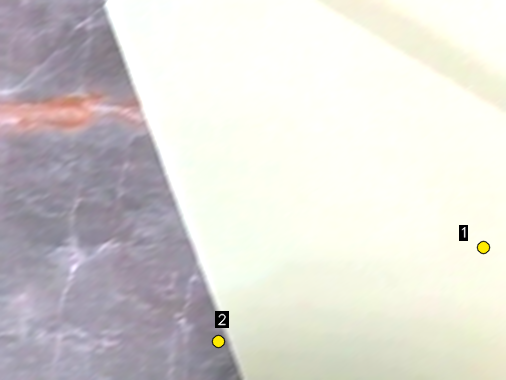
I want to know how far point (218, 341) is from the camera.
11.5 cm
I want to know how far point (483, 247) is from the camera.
10.8 cm
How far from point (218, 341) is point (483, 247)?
4.5 cm
